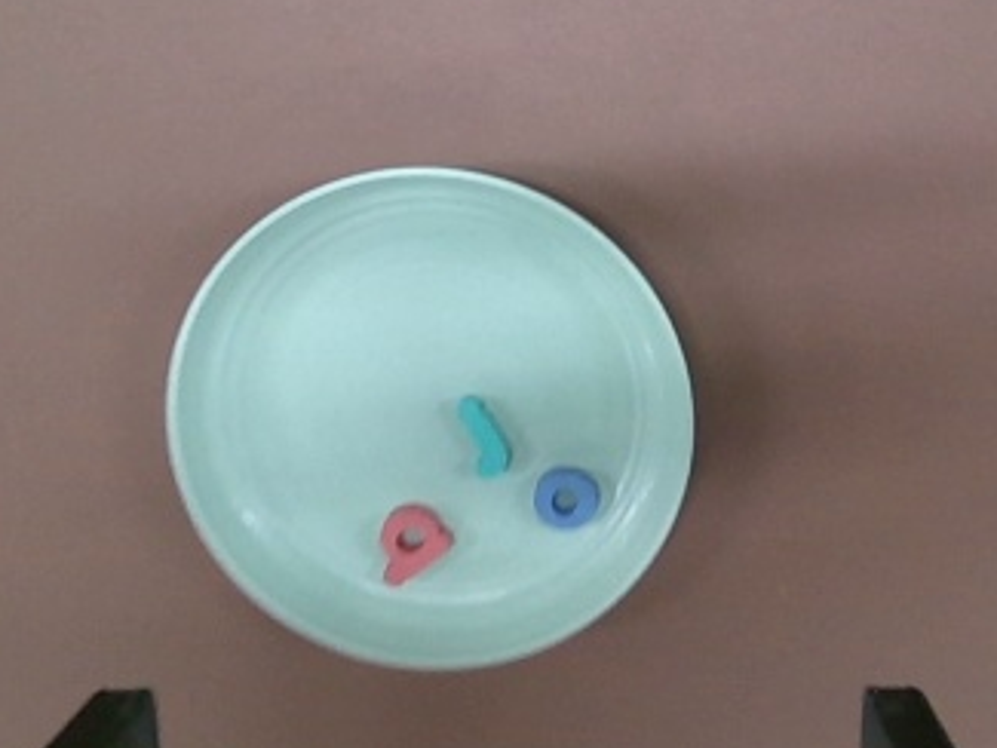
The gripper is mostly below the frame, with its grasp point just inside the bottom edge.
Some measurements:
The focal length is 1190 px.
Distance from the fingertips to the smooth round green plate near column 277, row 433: 32.4 cm.
